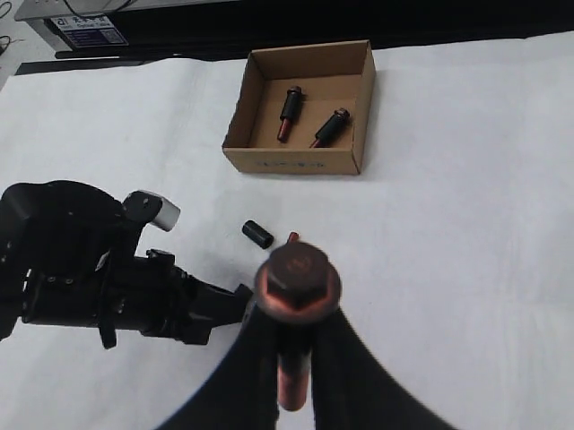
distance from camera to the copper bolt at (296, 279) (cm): 9
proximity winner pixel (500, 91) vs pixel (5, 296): pixel (5, 296)
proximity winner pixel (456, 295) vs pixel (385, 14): pixel (456, 295)
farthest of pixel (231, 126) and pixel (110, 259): pixel (231, 126)
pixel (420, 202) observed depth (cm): 47
